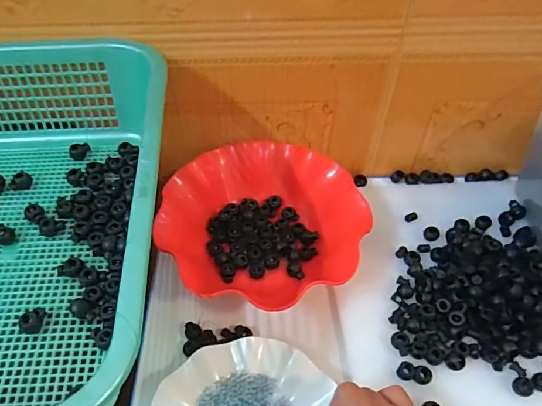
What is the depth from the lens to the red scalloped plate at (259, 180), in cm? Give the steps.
Edge pixels: (153, 223), (373, 223)
True size across the line of sight ≈ 25.8 cm
Size in pixels = 373 - 153 = 220 px
Focal length ≈ 440 px
Depth = focal length * true size / size in pixels = 440 * 25.8 / 220 = 51.6 cm
